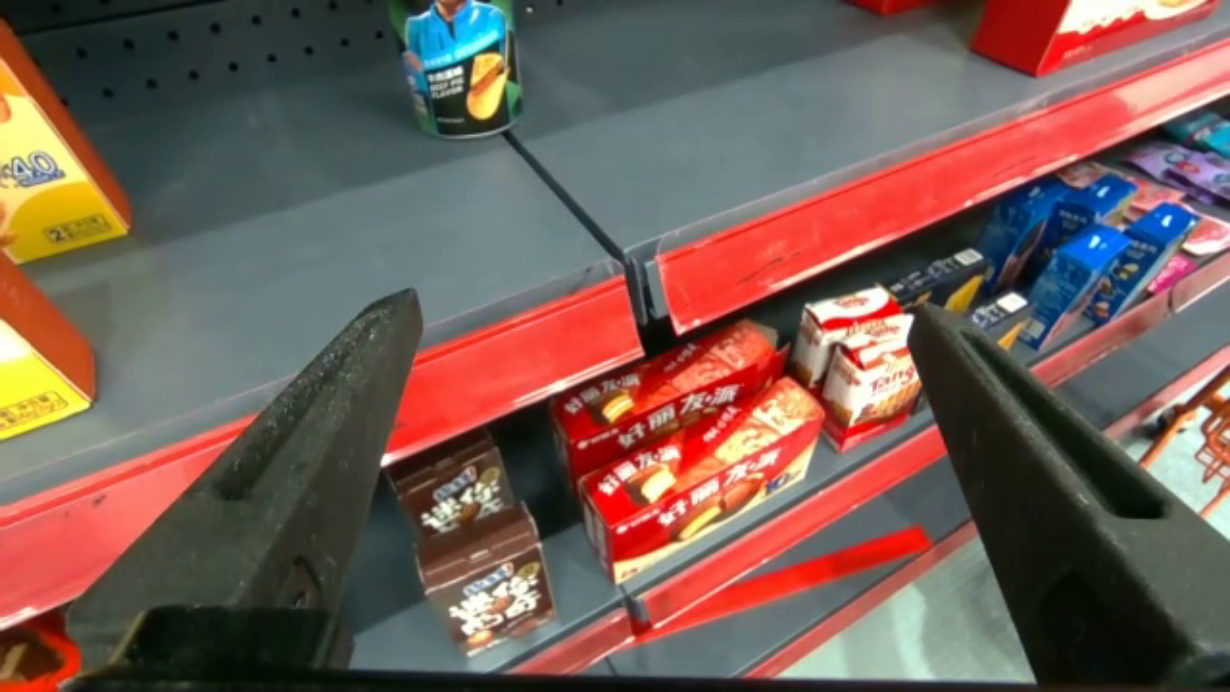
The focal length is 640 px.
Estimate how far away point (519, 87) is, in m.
0.391
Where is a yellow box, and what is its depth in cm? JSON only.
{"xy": [66, 212], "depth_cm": 30.6}
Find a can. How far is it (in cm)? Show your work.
Location: (458, 37)
Opposite edges: (405, 71), (518, 61)
Size in the image = √((518 − 405)² + (71 − 61)²) = 113 px
Physical size ≈ 6.3 cm
Distance from the camera = focal length × physical size / size in the image = 640 × 6.3 / 113 = 35.7 cm
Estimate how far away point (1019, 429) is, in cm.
9.3
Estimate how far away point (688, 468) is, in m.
0.574
